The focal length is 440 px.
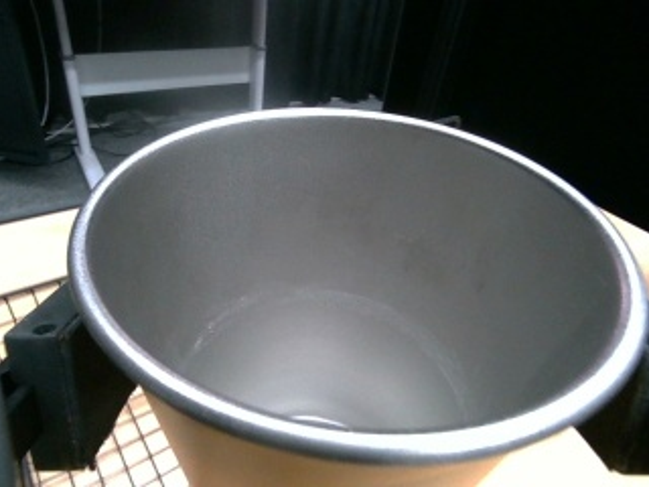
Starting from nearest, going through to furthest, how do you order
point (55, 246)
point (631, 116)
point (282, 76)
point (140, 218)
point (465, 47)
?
1. point (140, 218)
2. point (55, 246)
3. point (631, 116)
4. point (465, 47)
5. point (282, 76)

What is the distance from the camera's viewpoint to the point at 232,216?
0.349ft

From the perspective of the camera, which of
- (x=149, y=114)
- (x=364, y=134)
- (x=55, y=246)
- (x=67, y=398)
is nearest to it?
(x=67, y=398)

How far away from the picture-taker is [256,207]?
0.111 m

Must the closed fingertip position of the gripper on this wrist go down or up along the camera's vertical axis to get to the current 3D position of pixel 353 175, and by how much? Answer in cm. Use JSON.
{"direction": "up", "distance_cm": 2.5}

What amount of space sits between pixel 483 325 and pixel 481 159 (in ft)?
0.120

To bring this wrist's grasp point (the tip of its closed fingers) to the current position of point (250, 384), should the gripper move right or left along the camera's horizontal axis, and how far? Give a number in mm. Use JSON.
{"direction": "left", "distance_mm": 22}

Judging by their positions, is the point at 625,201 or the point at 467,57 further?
the point at 467,57

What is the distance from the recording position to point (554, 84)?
44.46 inches

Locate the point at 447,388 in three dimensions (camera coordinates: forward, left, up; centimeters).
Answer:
(11.1, -3.0, -3.6)

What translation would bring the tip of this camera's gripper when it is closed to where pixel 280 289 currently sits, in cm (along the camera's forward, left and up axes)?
(1.4, 1.2, -0.6)

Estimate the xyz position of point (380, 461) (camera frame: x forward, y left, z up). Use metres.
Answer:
(0.044, -0.005, -0.021)

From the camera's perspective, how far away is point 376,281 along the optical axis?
0.126 metres

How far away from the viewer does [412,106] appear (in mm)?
1506

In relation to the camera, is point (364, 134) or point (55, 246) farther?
point (55, 246)

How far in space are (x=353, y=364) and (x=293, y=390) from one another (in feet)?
0.075

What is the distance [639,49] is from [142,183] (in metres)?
1.177

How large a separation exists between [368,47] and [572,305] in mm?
2647

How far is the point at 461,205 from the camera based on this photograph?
103 mm

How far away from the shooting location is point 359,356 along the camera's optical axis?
0.134 meters

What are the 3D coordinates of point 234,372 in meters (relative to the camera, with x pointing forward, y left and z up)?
(0.124, 0.026, -0.037)

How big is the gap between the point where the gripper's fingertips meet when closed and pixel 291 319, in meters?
0.026

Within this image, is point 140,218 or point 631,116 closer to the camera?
point 140,218

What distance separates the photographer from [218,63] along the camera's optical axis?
1707mm

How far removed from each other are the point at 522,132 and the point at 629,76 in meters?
0.271

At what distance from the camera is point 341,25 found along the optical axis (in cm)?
232.2

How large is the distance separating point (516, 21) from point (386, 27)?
1.421m
